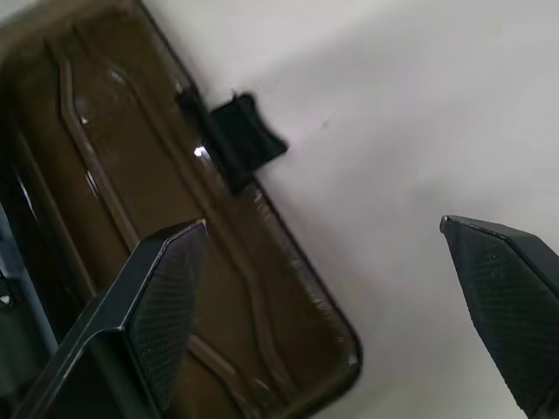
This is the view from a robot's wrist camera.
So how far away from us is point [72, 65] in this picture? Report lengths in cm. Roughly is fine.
16 centimeters
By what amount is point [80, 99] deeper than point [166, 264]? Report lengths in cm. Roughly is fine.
8 centimeters
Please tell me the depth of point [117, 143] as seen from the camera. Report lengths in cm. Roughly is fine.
15 centimeters
